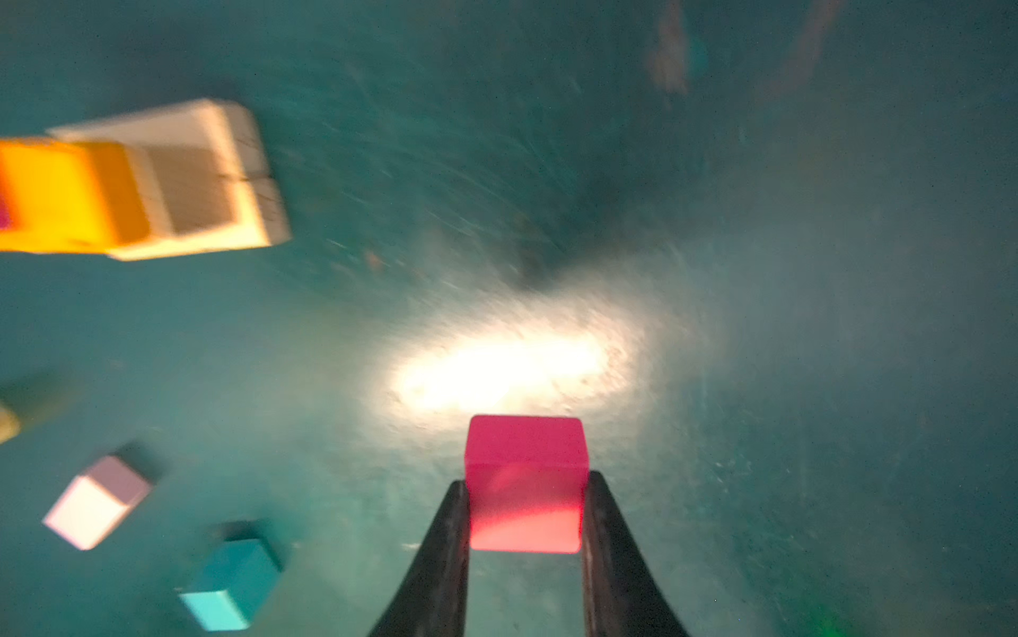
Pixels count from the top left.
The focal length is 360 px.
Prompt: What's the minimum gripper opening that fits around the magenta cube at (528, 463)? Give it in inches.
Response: The magenta cube at (528, 463) is roughly 1 inch across.

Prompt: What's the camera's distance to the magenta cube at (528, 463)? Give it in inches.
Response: Looking through the camera, the magenta cube at (528, 463) is about 3 inches away.

